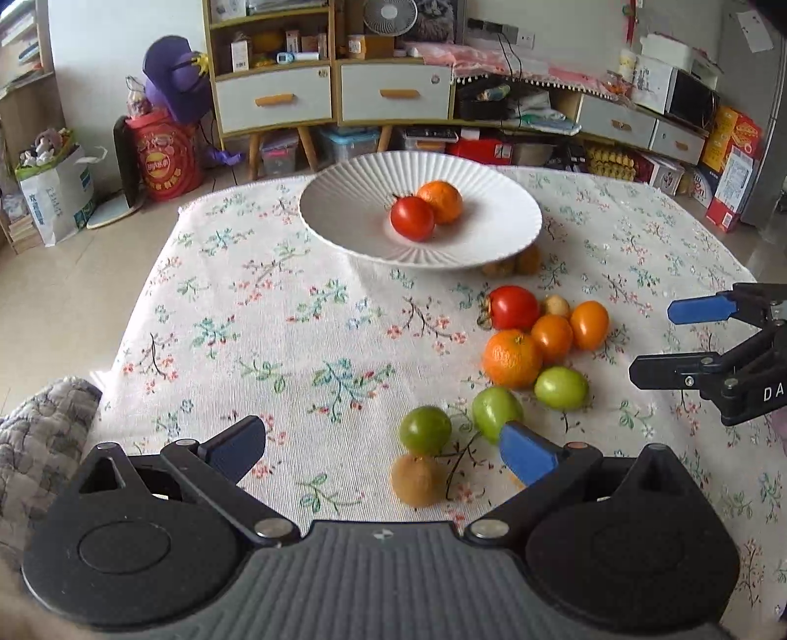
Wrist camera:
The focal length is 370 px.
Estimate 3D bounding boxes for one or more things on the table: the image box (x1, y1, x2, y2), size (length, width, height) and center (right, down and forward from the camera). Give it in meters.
1. brown round fruit: [391, 453, 444, 508]; [0.024, 0.023, 0.021]; [0.011, 0.079, 0.164] m
2. green cherry tomato: [399, 406, 452, 456]; [0.025, 0.021, 0.022]; [0.016, 0.059, 0.182] m
3. green cherry tomato: [534, 366, 589, 411]; [0.032, 0.020, 0.023]; [0.100, 0.043, 0.201] m

